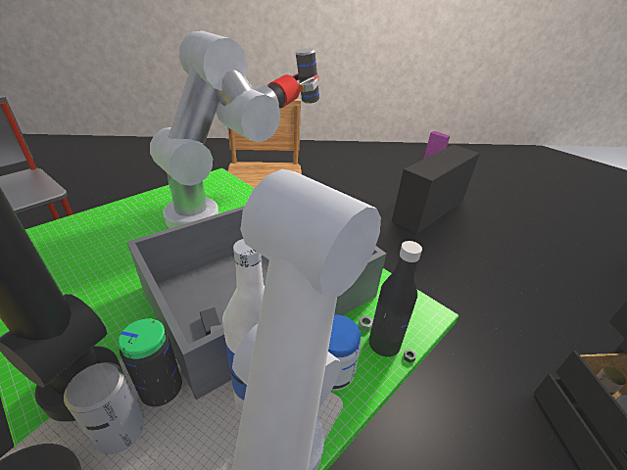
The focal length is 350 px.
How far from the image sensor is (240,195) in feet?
3.479

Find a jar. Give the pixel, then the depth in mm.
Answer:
[150, 361], 465 mm

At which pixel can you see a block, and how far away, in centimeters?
(209, 319), 64.3 centimeters

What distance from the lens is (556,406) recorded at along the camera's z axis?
4.499 ft

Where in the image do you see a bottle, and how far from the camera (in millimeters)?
(396, 303), 546 millimeters

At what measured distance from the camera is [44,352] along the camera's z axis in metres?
0.432

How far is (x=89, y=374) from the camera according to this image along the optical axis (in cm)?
43.9

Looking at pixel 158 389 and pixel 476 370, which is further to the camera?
pixel 476 370

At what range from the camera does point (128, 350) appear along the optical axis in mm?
452

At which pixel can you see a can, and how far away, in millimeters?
(105, 407), 417 millimeters

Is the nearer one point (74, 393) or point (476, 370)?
point (74, 393)

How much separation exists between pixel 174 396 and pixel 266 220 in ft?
1.361

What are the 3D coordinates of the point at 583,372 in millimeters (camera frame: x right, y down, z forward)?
(1002, 511, 1281)

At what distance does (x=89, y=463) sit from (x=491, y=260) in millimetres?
2292

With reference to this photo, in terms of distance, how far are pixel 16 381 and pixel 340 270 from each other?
24.00 inches

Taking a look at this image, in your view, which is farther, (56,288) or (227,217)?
(227,217)

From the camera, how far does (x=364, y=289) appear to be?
0.696 metres

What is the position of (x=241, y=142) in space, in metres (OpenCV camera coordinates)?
(-0.431, -0.555, 2.068)

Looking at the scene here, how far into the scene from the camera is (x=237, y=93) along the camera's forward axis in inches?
30.17

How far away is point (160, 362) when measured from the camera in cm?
47.8

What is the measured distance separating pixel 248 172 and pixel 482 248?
63.99 inches
